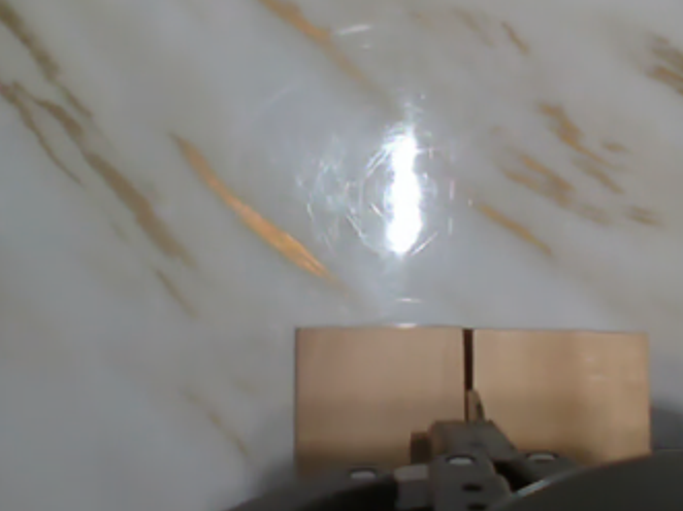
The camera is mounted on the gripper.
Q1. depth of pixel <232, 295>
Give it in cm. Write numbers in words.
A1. Thirty centimetres

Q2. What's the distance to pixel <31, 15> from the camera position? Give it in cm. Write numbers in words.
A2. Thirty-one centimetres

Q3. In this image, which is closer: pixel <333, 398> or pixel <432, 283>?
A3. Pixel <333, 398>

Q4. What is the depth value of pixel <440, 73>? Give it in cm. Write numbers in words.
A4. Thirty-one centimetres

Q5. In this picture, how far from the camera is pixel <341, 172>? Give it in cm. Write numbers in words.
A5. Thirty-one centimetres

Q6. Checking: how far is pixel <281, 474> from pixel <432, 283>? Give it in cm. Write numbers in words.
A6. Eight centimetres

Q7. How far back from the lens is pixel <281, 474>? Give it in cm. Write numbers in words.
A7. Thirty centimetres

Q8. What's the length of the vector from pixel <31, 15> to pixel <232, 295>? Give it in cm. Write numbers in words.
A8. Twelve centimetres

